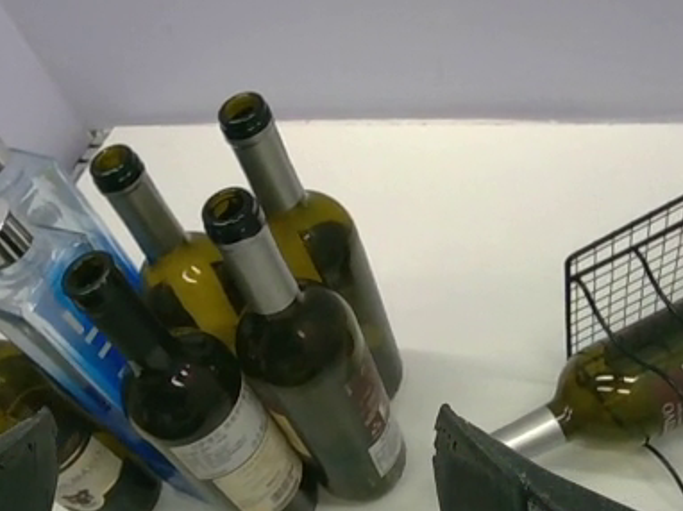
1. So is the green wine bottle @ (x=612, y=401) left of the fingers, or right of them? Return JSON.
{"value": "right"}
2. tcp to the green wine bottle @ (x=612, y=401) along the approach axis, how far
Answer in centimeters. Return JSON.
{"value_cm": 17.8}
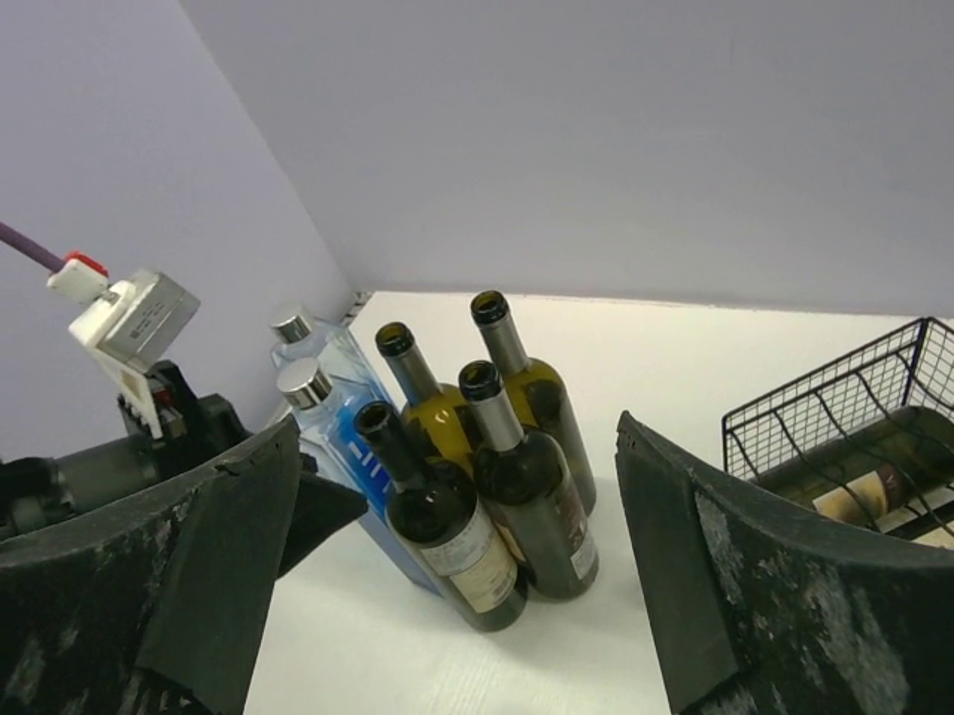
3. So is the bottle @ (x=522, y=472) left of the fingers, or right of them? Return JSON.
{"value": "right"}
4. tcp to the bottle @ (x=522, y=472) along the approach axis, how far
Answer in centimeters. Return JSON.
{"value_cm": 13.5}
